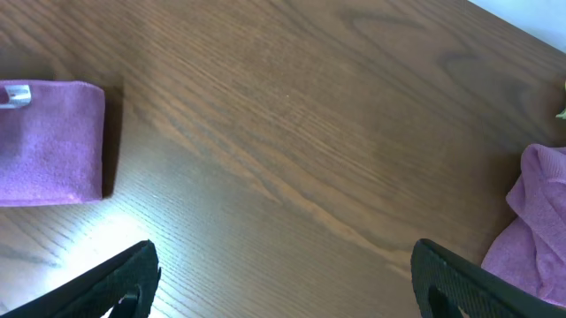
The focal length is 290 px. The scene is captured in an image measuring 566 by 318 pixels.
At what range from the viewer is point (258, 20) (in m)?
0.36

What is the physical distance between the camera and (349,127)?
346 millimetres

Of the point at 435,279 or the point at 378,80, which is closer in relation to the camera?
the point at 435,279

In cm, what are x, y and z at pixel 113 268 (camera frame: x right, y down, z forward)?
(-4.3, 2.9, 7.3)

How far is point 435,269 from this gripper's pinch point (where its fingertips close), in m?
0.05

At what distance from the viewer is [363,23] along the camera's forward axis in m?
0.36

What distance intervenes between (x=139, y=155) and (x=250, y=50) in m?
0.18

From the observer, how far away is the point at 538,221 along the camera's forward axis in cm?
30.5

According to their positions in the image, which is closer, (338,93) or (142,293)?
(142,293)

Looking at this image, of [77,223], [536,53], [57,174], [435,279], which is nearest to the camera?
[435,279]

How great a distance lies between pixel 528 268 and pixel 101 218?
48.6 cm

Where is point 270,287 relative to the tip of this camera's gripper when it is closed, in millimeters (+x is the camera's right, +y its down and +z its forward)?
(-11, 111, 227)

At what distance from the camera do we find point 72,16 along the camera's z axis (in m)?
0.35

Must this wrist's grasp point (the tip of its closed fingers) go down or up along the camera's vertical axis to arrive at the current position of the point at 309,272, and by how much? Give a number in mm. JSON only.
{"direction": "down", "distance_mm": 96}

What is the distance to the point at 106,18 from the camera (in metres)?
0.35

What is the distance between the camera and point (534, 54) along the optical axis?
0.36 metres

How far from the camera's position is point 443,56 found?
36.1cm

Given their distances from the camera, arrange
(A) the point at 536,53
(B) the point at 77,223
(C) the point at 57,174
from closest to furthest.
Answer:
(C) the point at 57,174 → (B) the point at 77,223 → (A) the point at 536,53

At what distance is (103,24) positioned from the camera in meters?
0.35

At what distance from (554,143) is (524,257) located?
5.84 inches

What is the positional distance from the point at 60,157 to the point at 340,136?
0.30 metres

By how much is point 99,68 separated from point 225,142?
17.9 centimetres

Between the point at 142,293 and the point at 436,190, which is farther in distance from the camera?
the point at 436,190

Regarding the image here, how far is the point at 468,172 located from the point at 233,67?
0.31m

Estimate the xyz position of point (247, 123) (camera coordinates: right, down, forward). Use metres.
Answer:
(-0.039, -0.041, 0.343)

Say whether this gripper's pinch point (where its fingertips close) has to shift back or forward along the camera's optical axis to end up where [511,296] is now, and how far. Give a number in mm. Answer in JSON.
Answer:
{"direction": "back", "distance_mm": 34}

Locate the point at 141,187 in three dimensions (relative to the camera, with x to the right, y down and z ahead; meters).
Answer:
(-0.160, 0.035, 0.330)
